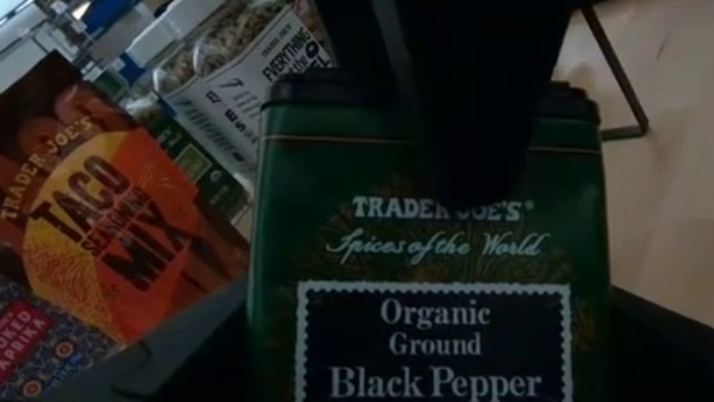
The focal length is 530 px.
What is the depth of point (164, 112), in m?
0.306
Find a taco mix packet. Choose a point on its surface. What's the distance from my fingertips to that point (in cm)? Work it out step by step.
Where the fingertips would meet: at (423, 303), depth ≈ 11.0 cm
Taco mix packet: at (48, 187), depth ≈ 20.7 cm
Ahead = object depth − fingertip depth = 20.7 − 11.0 = 9.7 cm
Right of the fingertips ≈ -13.8 cm
Down from the fingertips ≈ -2.8 cm
Distance = √(ahead² + right² + down²) = √(9.7² + (-13.8)² + (-2.8)²) = 17.1 cm
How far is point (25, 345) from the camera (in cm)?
26.6
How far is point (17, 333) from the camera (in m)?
0.263
